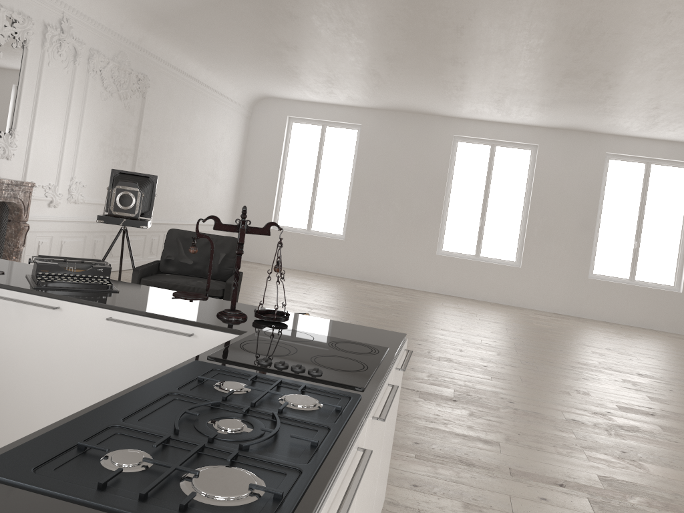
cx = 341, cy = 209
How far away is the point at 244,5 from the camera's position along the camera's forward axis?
7.42 meters

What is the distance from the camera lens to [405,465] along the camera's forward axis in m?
3.43

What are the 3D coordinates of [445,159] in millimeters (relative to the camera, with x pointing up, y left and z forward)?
(1072, -2244, 12839)

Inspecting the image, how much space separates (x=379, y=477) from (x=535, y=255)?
35.6 feet

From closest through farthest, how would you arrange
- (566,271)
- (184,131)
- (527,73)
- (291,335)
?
(291,335) → (527,73) → (184,131) → (566,271)

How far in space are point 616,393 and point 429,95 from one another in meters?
6.52

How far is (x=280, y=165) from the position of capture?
13624 mm

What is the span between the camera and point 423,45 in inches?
316

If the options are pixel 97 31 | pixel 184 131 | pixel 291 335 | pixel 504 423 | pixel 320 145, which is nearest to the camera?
pixel 291 335

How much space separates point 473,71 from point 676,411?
210 inches

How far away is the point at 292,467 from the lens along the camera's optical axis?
3.79 ft

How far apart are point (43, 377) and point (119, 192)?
157 inches

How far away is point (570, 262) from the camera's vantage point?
40.2 ft

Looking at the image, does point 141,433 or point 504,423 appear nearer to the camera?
point 141,433

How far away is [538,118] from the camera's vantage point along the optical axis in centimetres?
1163

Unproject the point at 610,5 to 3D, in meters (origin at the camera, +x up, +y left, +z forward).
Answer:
(2.01, -2.65, 5.84)

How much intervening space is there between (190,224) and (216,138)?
6.26 feet

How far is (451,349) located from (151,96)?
20.1 ft

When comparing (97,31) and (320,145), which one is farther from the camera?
(320,145)

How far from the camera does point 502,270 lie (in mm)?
12520

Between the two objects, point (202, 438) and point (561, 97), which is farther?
point (561, 97)

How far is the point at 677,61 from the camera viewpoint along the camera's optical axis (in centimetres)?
715

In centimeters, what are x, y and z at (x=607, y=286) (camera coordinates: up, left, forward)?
(-158, -544, 1210)
